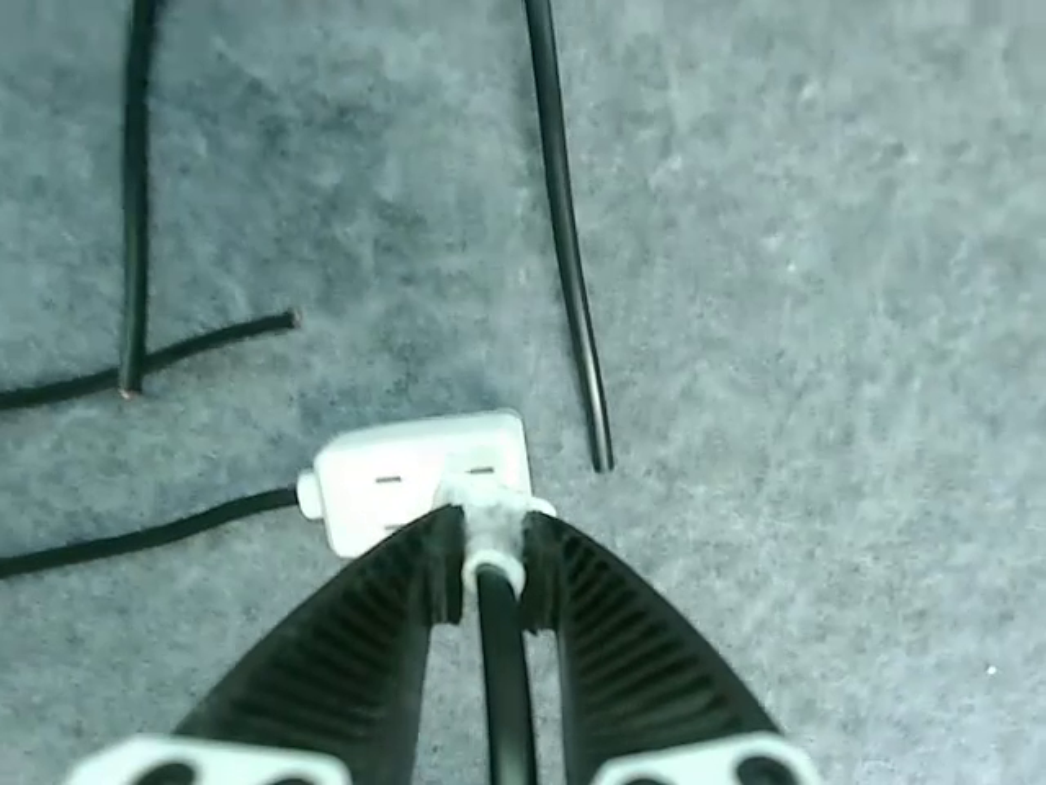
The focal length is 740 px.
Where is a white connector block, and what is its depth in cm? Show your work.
Location: (376, 478)
Edge pixels: (303, 512), (523, 433)
Apparent size = sqrt((523 - 303)^2 + (512 - 433)^2) = 234 px
Real size: about 5.9 cm
Depth = focal length * real size / apparent size = 740 * 5.9 / 234 = 18.7 cm
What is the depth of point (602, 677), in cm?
9.1
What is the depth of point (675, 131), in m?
0.166
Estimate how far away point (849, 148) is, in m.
0.165
